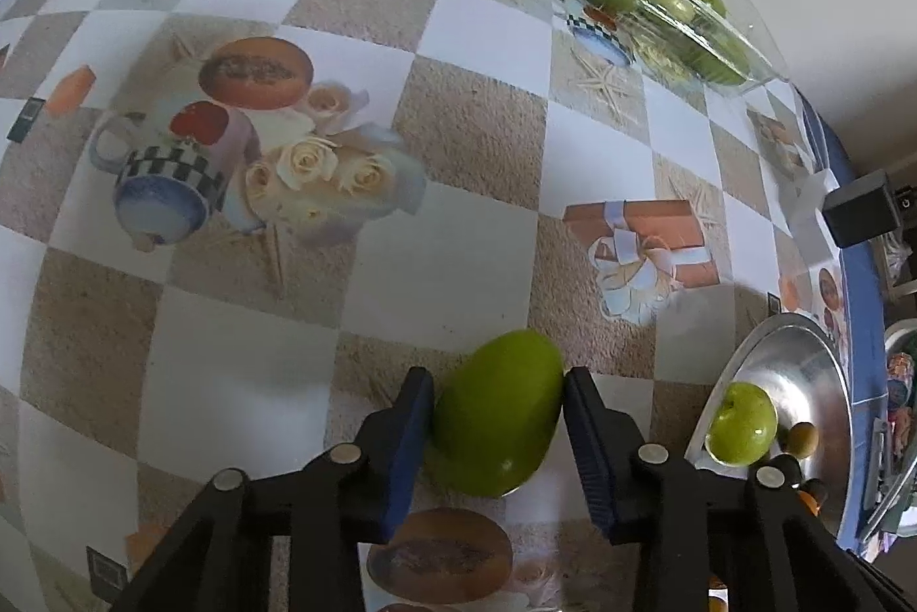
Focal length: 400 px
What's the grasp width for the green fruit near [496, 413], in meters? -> Looks like 0.037 meters.
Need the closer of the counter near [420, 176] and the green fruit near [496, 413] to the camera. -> Going with the green fruit.
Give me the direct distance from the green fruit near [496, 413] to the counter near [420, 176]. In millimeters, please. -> roughly 92 millimeters
